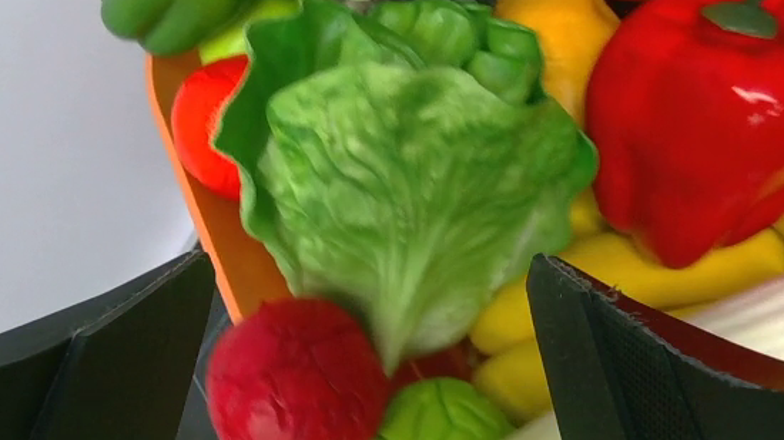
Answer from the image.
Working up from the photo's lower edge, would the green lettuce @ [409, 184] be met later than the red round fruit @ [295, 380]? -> Yes.
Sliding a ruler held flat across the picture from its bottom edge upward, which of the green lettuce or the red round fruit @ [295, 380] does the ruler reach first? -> The red round fruit.
